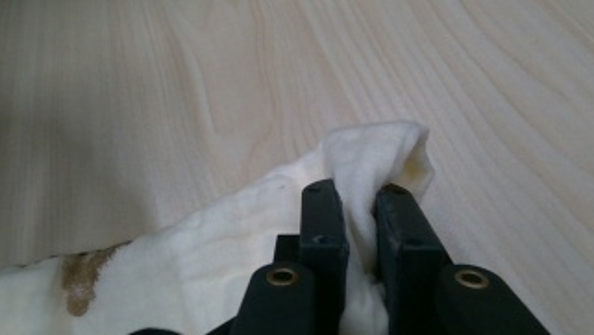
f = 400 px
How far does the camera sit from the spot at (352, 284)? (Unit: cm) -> About 8.3 centimetres.
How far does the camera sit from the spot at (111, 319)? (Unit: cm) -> About 9.2 centimetres.
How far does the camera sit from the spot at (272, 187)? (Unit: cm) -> About 10.0 centimetres.
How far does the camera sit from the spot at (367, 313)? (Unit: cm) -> About 7.8 centimetres.
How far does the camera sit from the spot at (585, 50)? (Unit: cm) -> About 18.0 centimetres.
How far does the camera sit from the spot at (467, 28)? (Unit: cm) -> About 19.7 centimetres.
